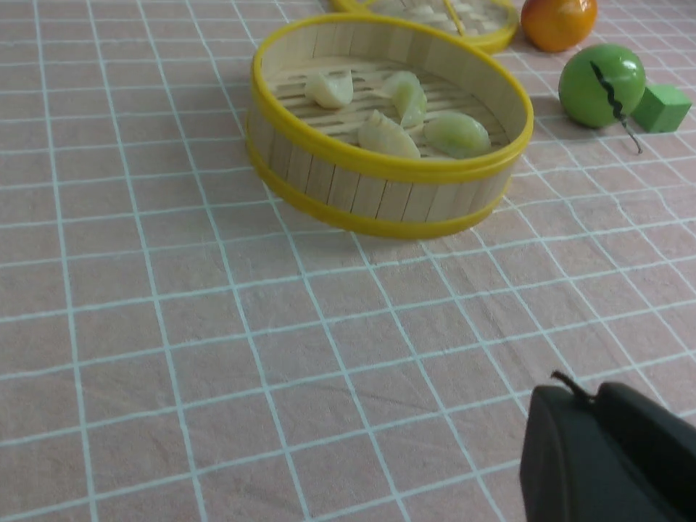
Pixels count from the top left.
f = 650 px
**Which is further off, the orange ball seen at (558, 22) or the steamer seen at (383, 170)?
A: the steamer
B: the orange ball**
B

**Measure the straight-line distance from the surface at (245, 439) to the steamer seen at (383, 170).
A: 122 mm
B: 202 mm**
B

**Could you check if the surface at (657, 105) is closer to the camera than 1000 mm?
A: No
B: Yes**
B

